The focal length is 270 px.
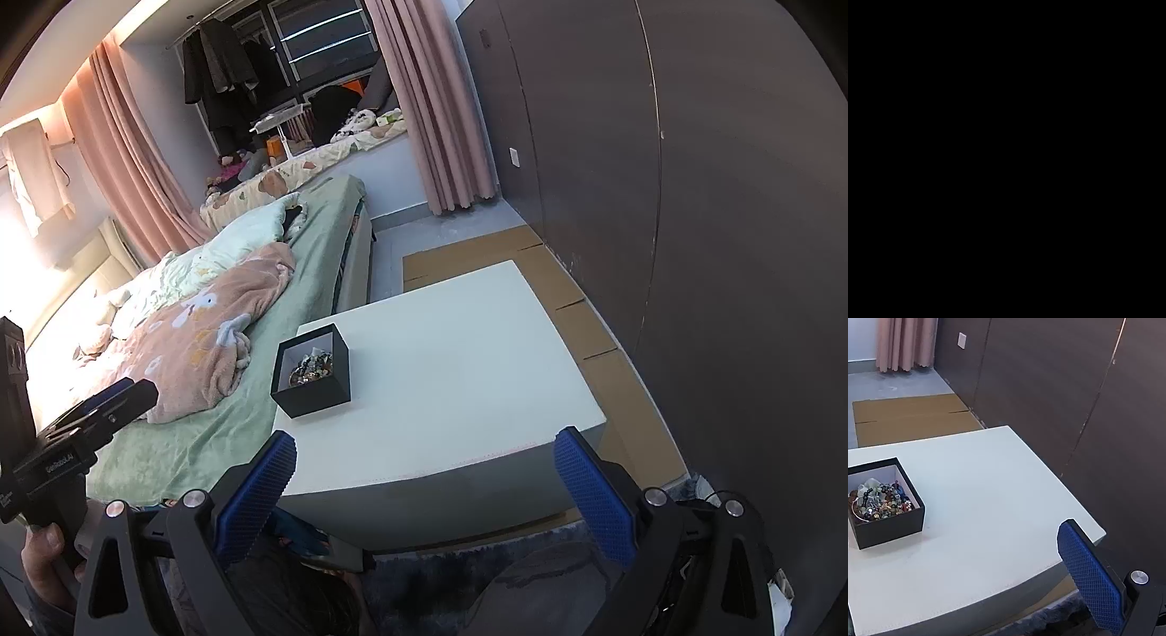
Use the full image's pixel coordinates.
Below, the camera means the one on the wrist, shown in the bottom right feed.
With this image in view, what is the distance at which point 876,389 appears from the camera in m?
1.51

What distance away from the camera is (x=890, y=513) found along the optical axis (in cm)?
35.9

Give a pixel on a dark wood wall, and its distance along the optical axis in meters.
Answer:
[1144,367], 0.661 meters

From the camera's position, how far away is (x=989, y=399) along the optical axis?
1374 mm

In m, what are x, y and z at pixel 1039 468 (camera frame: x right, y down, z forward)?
(0.073, -0.018, 0.586)

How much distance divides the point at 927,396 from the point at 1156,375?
1.37 meters

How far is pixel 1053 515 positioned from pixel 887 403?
132.7 cm

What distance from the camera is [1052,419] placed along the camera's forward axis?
3.407ft

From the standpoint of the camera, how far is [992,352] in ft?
4.13

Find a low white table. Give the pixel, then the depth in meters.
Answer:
[985,518], 0.451 meters

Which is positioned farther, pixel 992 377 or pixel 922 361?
pixel 922 361

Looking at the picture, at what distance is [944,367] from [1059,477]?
4.125 ft

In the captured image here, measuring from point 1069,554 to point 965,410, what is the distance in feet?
5.09

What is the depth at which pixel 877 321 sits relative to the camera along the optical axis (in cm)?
145.1

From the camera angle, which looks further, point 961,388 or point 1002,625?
point 961,388

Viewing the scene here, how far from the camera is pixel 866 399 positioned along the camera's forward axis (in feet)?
4.59

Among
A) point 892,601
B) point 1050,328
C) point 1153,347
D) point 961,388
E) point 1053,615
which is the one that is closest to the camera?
point 892,601

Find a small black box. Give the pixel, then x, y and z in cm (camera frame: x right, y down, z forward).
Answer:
[881,502], at (-19.1, 4.3, 37.3)

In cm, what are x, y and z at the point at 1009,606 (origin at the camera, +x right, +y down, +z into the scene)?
(1.7, 26.5, 49.9)
